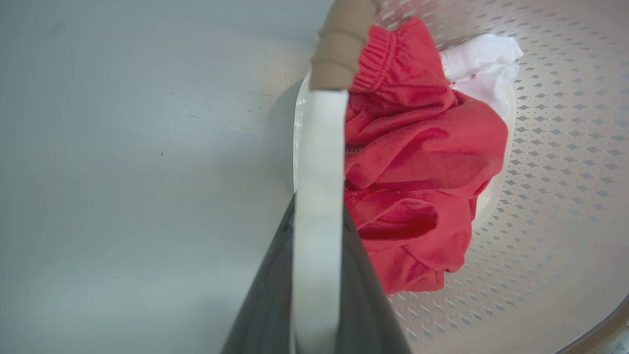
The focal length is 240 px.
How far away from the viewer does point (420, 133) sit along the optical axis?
0.430ft

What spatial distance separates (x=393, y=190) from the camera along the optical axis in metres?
0.14

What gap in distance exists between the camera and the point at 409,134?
0.417 ft

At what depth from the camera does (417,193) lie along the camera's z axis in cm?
13.8

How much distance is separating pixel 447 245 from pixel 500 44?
156 millimetres

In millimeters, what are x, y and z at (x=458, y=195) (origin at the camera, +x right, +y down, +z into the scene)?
(87, 4, 145)

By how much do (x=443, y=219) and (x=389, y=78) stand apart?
0.09m

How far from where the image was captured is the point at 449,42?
17.1cm

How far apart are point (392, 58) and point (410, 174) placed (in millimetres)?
61

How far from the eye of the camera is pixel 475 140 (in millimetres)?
137

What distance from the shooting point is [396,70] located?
12.2 centimetres

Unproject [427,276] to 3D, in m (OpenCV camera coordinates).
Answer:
(0.079, 0.062, 0.169)

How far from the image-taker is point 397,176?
13.5cm

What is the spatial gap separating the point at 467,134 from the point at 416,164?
33 millimetres

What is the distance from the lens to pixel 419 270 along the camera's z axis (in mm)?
164

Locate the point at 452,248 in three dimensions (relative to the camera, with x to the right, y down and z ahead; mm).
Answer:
(96, 42, 166)
